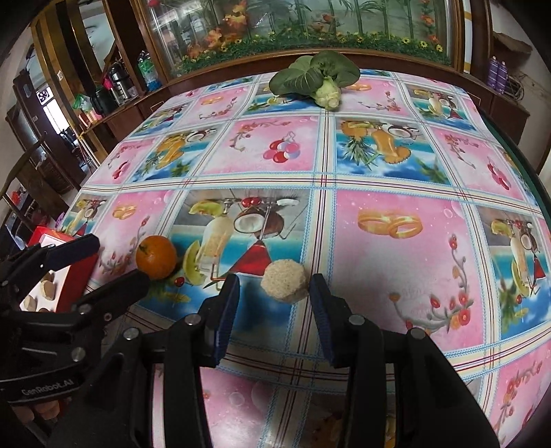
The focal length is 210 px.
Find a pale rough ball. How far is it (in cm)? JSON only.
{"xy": [284, 281], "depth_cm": 11.7}
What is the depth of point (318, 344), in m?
0.107
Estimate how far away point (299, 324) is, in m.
0.116
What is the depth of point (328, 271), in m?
0.132
